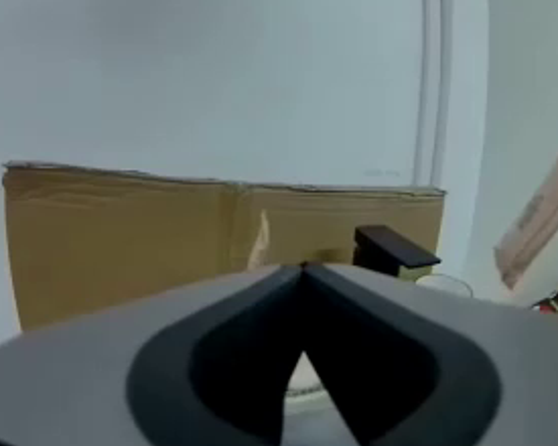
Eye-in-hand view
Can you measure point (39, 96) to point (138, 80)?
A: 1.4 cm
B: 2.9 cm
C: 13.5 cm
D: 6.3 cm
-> C
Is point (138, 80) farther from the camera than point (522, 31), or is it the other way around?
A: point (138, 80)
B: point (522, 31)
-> B
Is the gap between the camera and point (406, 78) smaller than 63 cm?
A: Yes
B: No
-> A
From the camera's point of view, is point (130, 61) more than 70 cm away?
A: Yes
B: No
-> B
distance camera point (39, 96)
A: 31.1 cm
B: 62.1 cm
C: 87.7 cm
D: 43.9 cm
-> A
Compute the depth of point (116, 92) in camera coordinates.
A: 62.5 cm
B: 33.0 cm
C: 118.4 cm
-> B
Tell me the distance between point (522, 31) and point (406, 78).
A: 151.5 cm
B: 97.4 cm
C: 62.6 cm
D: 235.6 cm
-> C
